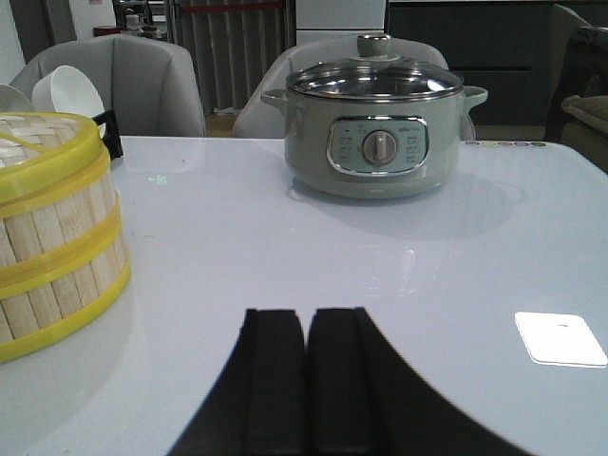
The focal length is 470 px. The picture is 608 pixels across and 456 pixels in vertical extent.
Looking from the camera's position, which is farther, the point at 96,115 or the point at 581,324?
the point at 96,115

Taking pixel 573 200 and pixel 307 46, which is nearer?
pixel 573 200

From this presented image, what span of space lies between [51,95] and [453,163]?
56.6cm

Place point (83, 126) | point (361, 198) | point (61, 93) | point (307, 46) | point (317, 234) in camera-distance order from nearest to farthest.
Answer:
point (83, 126), point (317, 234), point (361, 198), point (61, 93), point (307, 46)

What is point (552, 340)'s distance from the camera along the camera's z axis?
1.234ft

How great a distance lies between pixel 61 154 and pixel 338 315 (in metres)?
0.316

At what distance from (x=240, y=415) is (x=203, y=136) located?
2.908 feet

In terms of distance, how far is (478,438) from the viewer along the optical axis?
0.248ft

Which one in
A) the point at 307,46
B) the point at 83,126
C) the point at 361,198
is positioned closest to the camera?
the point at 83,126

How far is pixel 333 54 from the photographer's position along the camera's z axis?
98.5 cm

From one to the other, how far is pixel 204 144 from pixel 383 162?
1.341 feet

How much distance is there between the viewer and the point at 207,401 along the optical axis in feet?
0.299

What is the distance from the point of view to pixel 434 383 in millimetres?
337

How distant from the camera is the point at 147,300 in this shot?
43.2 cm

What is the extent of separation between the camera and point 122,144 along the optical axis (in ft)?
2.819

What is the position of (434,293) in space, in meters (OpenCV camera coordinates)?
(0.124, 0.070, 0.436)

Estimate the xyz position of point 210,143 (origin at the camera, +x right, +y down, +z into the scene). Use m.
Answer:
(-0.166, -0.134, 0.859)

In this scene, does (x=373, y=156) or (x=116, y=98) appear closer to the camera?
(x=373, y=156)

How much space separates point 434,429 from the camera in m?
0.078

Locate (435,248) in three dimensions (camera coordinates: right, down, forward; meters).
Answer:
(0.146, 0.034, 0.510)

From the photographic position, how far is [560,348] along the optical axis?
368 mm

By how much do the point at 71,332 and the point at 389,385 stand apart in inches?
14.50
